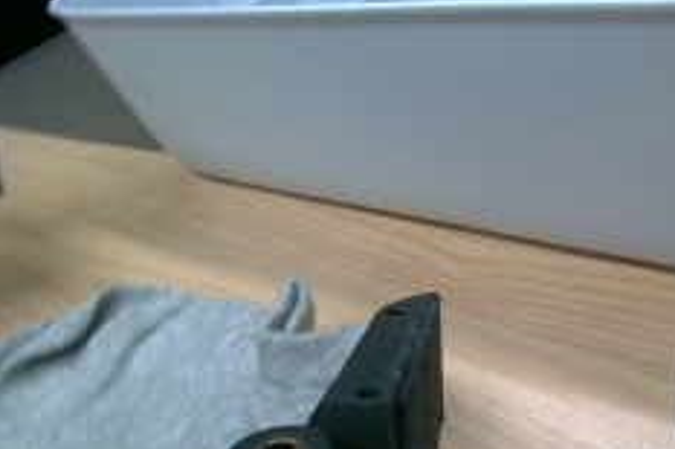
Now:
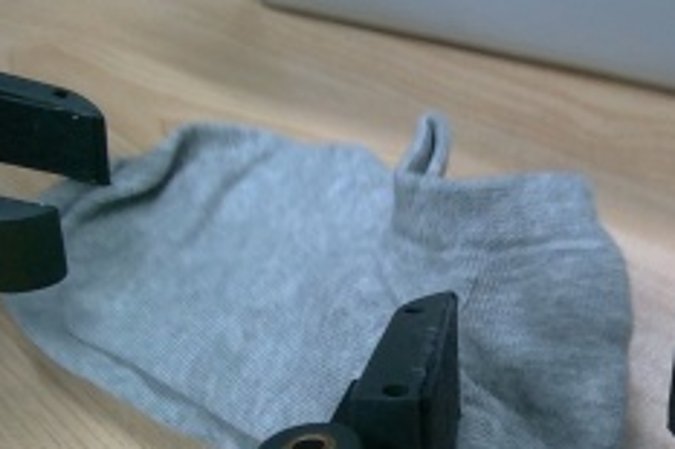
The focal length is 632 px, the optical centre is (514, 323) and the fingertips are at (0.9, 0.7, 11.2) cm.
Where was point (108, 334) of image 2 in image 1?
out of view
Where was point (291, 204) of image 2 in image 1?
[189, 355]
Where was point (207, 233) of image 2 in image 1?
[117, 385]
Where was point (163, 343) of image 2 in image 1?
out of view
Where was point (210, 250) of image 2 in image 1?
[118, 400]
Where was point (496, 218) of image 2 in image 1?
[327, 362]
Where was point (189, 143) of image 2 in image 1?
[109, 303]
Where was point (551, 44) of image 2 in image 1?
[418, 204]
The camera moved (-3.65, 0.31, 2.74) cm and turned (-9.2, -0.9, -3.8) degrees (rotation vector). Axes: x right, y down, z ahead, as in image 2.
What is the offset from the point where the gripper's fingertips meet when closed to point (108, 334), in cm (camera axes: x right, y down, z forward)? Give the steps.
In image 1: out of view, so can't triangulate
Depth by eye ≈ 15.5 cm
Right of the camera = (x - centre x) × depth / focal length = (108 - 514) × 15.5 / 632 = -10.0 cm
Down from the camera = (y - centre y) × depth / focal length = (334 - 323) × 15.5 / 632 = 0.3 cm
From the fingertips = (right, down, depth) - fingertips = (-10.0, 0.3, 15.5) - (0.9, 0.7, 11.2) = (-10.9, -0.4, 4.3) cm
Between the fingers? no
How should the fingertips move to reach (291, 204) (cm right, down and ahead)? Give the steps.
In image 1: (189, 355)
Lens distortion: small
Corrected for the turn = (189, 355) rotated by (9.2, 0.9, 3.8) degrees = (201, 232)
Parallax in x = 201 - 291 = -90 px
Pixels from centre = 201 - 514 = -313 px
Depth = (focal length × move right - pixels from centre × move ahead) / parallax = (632 × (-3.65) - (-313) × 2.74) / (-90) = (-2306.8 - (-857.62)) / (-90) = -1449.18 / (-90) = 16.1 cm
Right of the camera = (x - centre x) × depth / focal length = (291 - 514) × 16.1 / 632 = -5.7 cm
Down from the camera = (y - centre y) × depth / focal length = (204 - 323) × 16.1 / 632 = -3.0 cm
From the fingertips = (right, down, depth) - fingertips = (-5.7, -3.0, 16.1) - (0.9, 0.7, 11.2) = (-6.6, -3.7, 4.9) cm
Between the fingers? no
